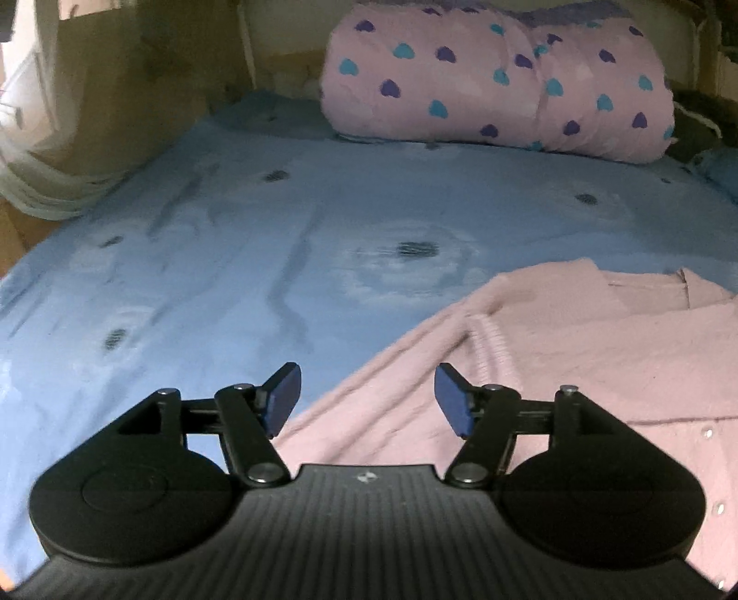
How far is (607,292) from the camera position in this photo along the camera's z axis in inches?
12.07

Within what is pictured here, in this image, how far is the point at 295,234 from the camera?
457mm

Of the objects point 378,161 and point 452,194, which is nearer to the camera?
point 452,194

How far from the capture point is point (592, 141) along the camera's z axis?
0.600 metres

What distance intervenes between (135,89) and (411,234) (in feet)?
2.901

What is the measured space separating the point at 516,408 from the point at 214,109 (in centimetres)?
135.3

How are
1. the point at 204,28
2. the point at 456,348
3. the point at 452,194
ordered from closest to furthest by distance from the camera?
the point at 456,348 → the point at 452,194 → the point at 204,28

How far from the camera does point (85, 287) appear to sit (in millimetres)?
415

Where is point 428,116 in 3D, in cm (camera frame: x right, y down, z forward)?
(12.6, -37.1, 65.9)

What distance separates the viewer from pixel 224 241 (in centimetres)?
46.8

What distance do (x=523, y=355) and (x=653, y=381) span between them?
0.133 meters

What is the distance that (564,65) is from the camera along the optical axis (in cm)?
52.2

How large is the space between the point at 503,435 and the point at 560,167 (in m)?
0.718

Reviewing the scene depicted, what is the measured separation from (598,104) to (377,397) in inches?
28.73

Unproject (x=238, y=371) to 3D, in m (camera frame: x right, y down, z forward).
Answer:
(-0.118, 0.072, 0.290)

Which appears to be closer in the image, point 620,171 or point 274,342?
point 274,342

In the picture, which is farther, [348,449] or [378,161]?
[378,161]

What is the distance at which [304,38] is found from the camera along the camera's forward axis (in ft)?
3.504

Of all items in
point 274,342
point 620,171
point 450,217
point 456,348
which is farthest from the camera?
point 620,171

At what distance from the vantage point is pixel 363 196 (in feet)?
1.775

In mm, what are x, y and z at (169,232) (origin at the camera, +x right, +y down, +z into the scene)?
(-336, -98, 507)

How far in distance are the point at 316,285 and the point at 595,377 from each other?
0.293 metres

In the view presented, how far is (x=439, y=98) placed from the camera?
62.3cm
